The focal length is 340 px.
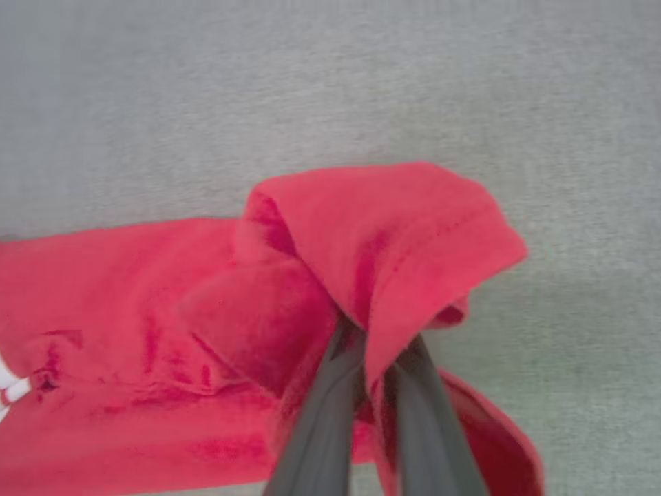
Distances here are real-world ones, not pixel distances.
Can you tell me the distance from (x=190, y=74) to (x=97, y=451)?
0.208 metres

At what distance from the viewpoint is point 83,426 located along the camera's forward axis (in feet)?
0.592

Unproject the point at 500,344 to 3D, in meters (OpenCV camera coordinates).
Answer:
(0.074, 0.042, 0.139)

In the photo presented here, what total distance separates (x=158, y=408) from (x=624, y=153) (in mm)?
248

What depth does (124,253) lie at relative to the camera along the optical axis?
0.193 meters

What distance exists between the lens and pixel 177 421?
168 millimetres

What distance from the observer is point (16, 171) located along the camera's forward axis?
0.233m

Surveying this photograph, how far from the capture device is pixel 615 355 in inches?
4.97

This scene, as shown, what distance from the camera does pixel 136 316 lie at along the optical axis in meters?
0.179

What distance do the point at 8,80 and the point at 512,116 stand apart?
13.47 inches

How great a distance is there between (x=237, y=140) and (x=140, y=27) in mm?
121

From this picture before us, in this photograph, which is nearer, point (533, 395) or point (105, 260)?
point (533, 395)

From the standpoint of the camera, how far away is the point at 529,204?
0.470ft

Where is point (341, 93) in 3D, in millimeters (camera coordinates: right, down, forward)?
(7, -81, 177)

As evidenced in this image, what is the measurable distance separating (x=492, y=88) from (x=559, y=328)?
0.381 ft

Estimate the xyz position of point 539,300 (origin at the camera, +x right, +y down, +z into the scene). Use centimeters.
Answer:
(9.0, 2.3, 13.7)

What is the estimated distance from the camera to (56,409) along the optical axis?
0.609 ft

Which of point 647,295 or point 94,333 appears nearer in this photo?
point 647,295

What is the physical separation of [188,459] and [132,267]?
0.100 m

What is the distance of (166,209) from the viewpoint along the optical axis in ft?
0.636
